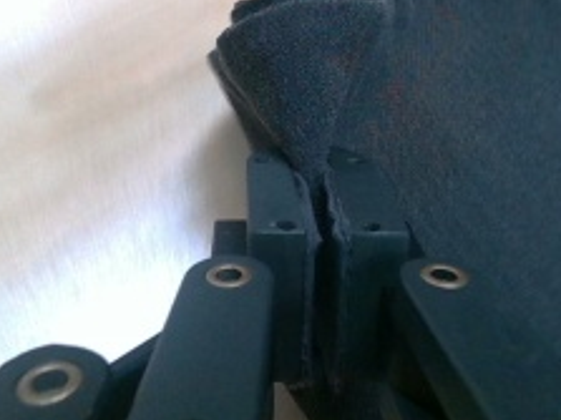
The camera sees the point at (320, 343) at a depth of 9.6 centimeters.
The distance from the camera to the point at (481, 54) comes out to 17.0 centimeters.
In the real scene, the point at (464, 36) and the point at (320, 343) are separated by 11.9 centimeters, point to point.
